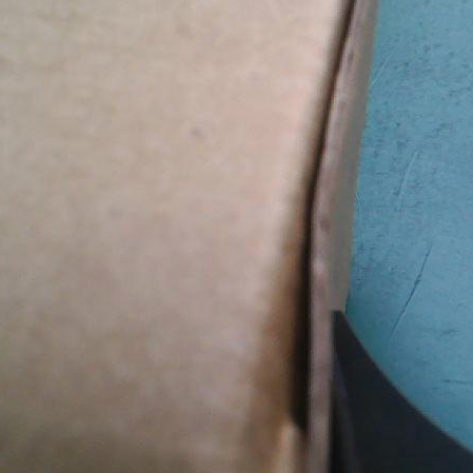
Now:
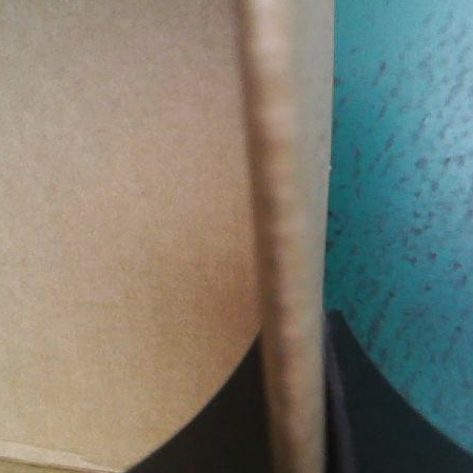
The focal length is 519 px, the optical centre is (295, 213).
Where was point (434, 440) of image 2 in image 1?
on the gripper
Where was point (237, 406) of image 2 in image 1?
on the gripper
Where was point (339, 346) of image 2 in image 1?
on the gripper
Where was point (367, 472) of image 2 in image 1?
on the gripper
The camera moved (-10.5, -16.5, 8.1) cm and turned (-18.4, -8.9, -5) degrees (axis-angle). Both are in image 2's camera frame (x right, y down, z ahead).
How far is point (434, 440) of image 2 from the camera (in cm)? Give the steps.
Same point in image 1: it moves with the camera, so can't triangulate
Estimated depth ≈ 7.1 cm
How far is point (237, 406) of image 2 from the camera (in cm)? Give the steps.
Same point in image 1: it moves with the camera, so can't triangulate
Estimated depth ≈ 8.0 cm
